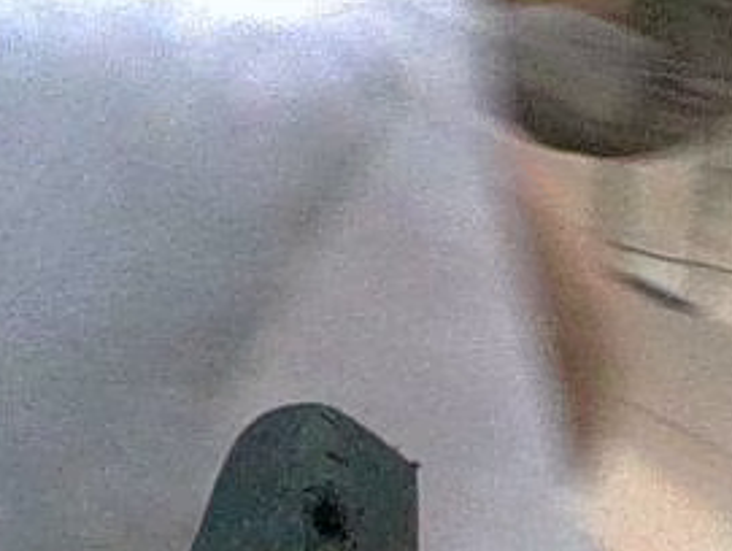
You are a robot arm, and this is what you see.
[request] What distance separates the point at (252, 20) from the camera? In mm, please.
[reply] 492 millimetres.
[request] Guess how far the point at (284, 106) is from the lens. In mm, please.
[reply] 481 millimetres.
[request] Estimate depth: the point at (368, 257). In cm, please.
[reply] 49 centimetres.
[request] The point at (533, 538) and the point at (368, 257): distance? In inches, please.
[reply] 6 inches.
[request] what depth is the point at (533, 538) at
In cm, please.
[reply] 53 centimetres.
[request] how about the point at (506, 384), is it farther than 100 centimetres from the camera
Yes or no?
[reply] No.
